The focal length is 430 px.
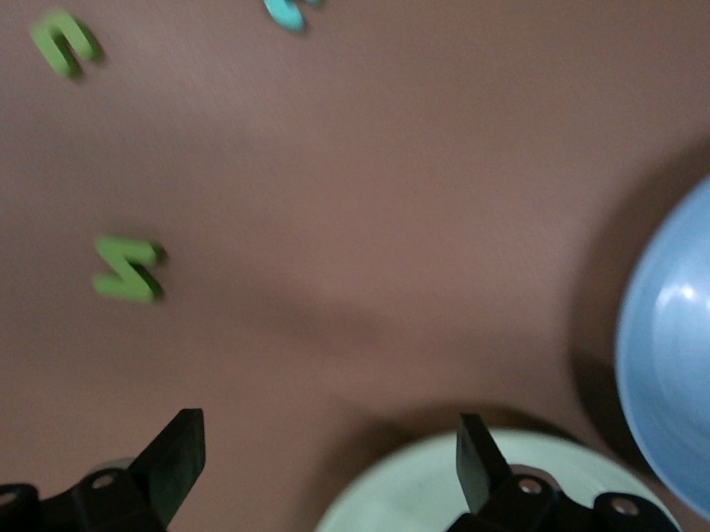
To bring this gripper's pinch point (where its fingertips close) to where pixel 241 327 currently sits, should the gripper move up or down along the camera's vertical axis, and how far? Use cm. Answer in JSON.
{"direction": "up", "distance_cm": 3.2}

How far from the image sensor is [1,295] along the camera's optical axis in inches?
9.27

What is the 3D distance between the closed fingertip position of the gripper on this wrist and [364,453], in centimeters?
8.2

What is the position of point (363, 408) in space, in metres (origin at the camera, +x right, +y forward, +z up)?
(0.003, 0.232, -0.074)

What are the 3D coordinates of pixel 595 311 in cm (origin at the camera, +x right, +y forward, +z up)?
(12.0, 21.6, -2.1)

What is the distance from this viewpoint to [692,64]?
197 mm

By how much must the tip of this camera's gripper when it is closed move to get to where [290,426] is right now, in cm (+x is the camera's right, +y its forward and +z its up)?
(-2.7, 7.2, -2.3)

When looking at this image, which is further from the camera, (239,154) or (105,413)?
(105,413)

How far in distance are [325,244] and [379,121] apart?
66 millimetres

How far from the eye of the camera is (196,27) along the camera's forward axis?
0.683ft

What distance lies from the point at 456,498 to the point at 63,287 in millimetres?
242

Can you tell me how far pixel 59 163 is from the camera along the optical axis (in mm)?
223

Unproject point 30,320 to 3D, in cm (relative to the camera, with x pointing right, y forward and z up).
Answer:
(-18.2, 23.7, -2.8)

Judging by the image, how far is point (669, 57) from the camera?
19.7cm

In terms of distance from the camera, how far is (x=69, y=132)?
22.0 centimetres

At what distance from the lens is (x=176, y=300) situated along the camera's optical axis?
22.9 centimetres

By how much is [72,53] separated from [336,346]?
0.652ft

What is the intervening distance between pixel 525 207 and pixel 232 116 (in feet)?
0.499

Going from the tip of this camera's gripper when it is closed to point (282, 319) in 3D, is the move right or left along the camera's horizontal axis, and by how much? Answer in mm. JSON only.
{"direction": "left", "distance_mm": 30}

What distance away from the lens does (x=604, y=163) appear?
206 mm

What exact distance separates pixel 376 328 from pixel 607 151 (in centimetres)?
14.2

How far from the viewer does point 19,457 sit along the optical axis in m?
0.250

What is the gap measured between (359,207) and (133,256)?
0.118 meters

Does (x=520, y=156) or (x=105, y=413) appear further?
(x=105, y=413)
